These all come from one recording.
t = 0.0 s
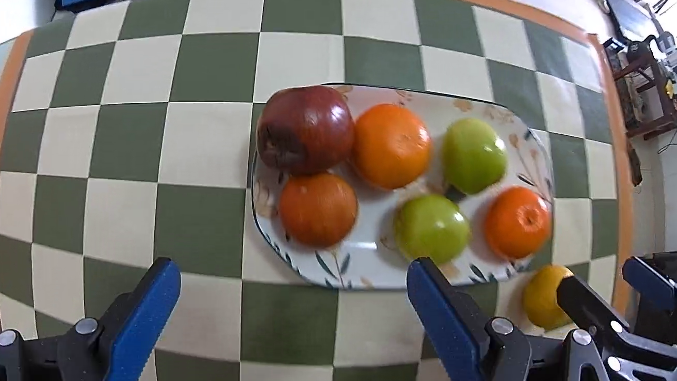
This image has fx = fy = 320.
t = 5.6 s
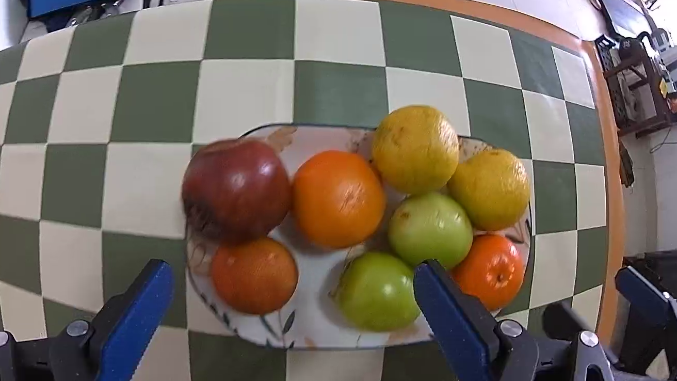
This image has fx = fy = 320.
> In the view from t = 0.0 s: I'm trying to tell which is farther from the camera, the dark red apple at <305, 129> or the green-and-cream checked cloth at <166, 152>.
The green-and-cream checked cloth.
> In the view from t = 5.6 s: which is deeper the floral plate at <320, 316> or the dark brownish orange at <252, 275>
The floral plate.
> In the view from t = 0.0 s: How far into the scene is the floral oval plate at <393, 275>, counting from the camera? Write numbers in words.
Nine inches.
